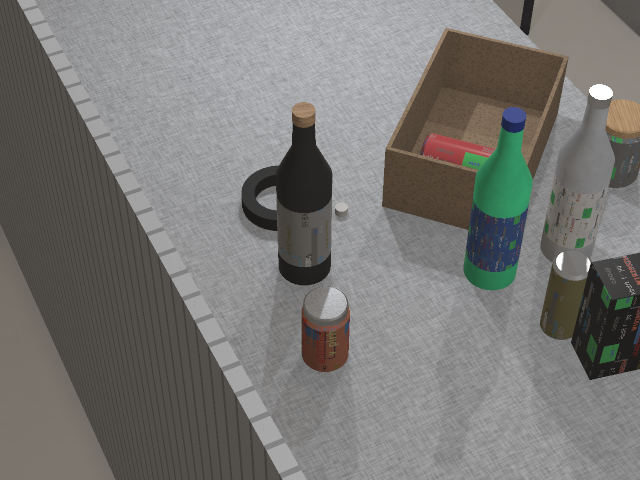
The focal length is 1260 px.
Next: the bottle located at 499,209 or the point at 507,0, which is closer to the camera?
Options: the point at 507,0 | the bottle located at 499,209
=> the bottle located at 499,209
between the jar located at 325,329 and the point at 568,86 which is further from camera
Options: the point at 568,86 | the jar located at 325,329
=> the point at 568,86
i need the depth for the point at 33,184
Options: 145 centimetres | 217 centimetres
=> 217 centimetres
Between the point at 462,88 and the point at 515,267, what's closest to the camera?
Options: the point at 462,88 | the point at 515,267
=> the point at 515,267
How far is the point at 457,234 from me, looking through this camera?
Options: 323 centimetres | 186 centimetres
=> 186 centimetres
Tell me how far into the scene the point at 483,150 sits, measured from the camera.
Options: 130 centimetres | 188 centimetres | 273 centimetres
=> 188 centimetres
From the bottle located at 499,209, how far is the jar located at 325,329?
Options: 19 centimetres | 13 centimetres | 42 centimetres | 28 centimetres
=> 28 centimetres
